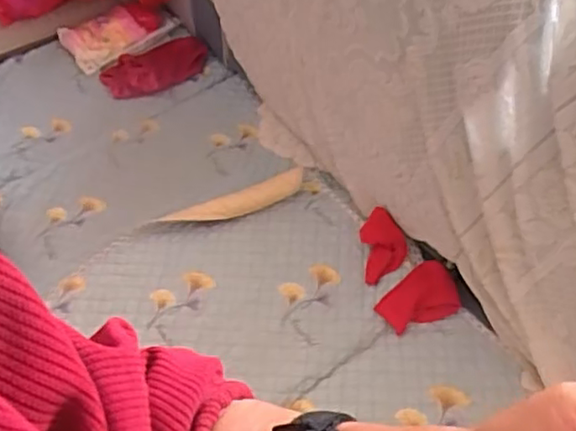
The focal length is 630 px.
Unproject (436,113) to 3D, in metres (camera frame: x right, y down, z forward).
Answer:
(0.203, -0.140, 0.843)

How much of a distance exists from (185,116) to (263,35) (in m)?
0.310

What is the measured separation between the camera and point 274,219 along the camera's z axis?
1131 mm

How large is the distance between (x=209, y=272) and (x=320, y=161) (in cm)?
28.8

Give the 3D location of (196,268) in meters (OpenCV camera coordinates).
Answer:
(-0.155, 0.089, 1.100)

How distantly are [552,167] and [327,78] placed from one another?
1.391ft

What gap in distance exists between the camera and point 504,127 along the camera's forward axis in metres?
0.764

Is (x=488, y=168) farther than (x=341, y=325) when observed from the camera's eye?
No

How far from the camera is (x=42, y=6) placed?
1.365 metres

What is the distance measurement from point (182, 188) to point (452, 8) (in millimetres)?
647

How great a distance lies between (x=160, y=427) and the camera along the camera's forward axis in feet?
1.042

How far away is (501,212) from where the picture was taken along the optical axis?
81.8 cm

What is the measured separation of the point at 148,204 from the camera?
3.908 feet

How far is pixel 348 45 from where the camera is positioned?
94.8cm

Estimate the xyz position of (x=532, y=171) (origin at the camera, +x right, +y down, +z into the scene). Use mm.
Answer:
(301, -54, 757)

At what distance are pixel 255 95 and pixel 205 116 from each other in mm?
119

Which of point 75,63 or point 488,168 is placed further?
point 75,63

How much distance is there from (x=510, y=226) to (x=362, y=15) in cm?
36.0

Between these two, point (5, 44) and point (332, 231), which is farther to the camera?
point (5, 44)

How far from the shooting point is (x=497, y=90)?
749mm

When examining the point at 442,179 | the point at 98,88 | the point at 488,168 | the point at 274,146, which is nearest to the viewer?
the point at 488,168

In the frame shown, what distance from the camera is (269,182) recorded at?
111.8 centimetres

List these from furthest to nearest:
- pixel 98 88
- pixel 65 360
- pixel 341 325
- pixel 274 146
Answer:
pixel 98 88, pixel 274 146, pixel 341 325, pixel 65 360
